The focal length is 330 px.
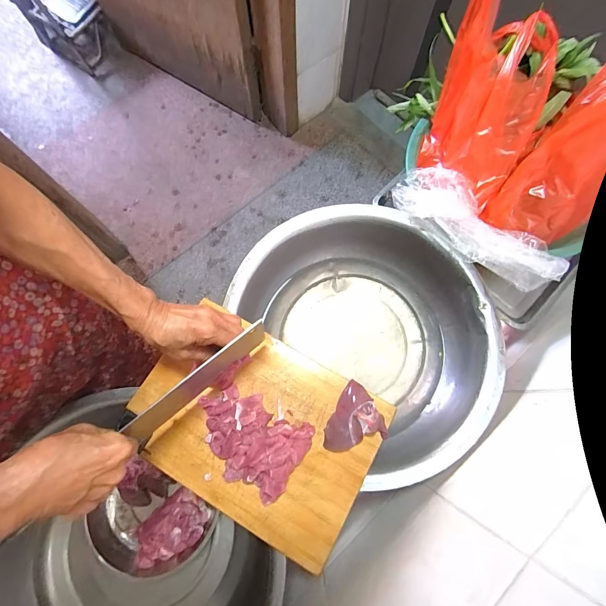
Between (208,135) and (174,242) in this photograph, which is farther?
(208,135)

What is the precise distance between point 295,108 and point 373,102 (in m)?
0.337

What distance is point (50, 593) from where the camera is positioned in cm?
49.1

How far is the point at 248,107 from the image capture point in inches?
54.69

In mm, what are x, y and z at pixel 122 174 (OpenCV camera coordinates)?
(-754, -538, 1382)

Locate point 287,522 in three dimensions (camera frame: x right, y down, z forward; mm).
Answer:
(-19, 280, 422)

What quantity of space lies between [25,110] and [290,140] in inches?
48.00

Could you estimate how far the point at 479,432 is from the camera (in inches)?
18.34

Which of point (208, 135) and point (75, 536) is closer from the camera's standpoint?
point (75, 536)

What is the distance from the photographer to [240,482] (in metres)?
0.439

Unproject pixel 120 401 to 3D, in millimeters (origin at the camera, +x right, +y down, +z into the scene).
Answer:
(-270, 146, 492)

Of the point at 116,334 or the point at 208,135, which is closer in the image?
the point at 116,334

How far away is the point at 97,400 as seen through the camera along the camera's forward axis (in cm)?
48.3

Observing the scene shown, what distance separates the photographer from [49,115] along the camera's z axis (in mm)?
1483

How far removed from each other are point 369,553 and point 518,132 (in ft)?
2.220

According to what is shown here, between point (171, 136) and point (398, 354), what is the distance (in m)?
1.328

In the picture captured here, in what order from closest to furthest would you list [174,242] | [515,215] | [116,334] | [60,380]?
[60,380], [116,334], [515,215], [174,242]

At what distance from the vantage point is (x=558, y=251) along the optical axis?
52.8 centimetres

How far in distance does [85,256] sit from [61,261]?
0.021 meters

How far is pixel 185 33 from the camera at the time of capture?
3.848 ft

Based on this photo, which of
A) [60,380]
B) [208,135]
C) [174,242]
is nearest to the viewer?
[60,380]

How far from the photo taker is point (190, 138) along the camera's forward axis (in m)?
1.394

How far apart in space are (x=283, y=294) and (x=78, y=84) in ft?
5.359
